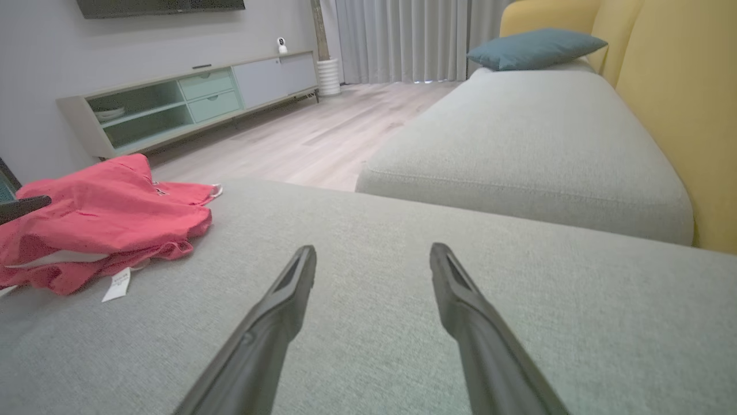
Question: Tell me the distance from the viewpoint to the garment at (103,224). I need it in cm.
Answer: 30.3 centimetres

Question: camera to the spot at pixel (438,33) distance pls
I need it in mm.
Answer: 3094 millimetres

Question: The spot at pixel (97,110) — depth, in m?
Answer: 1.599 metres

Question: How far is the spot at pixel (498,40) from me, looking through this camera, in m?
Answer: 1.437 metres

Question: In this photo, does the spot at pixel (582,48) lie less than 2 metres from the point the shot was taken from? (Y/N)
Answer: Y

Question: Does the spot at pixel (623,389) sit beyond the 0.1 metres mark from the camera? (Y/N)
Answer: Y

